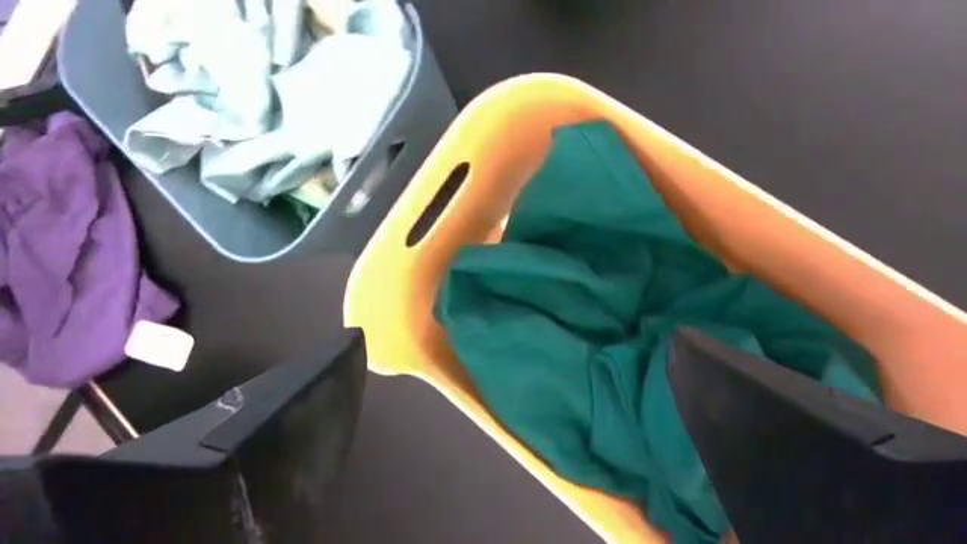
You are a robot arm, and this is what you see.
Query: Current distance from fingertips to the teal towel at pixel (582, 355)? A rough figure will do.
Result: around 8 in
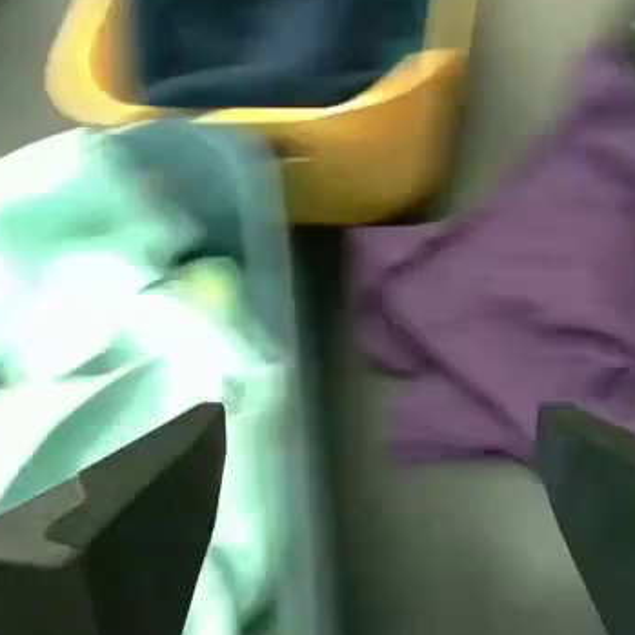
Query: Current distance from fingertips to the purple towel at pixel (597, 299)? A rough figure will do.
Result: around 8 in
